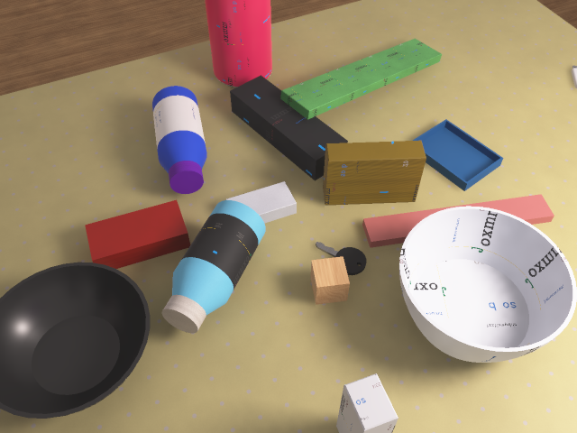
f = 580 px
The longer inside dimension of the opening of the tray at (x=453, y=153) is 6.8cm.
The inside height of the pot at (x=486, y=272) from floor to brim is 4.8cm.
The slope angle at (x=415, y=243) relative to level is 78°.
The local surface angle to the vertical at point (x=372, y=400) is 90°.
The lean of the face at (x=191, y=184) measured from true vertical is 0°.
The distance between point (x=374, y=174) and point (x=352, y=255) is 7.3cm.
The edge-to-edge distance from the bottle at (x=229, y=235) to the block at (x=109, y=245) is 1.3cm.
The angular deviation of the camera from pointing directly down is 39°.
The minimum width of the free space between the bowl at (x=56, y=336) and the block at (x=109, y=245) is 1.8cm.
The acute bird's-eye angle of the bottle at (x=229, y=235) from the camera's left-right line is 68°.
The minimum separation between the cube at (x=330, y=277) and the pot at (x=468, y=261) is 3.9cm.
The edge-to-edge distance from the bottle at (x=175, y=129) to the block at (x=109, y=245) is 1.6cm.
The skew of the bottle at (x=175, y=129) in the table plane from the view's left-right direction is 77°.
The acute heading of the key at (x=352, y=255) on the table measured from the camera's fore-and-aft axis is 78°.
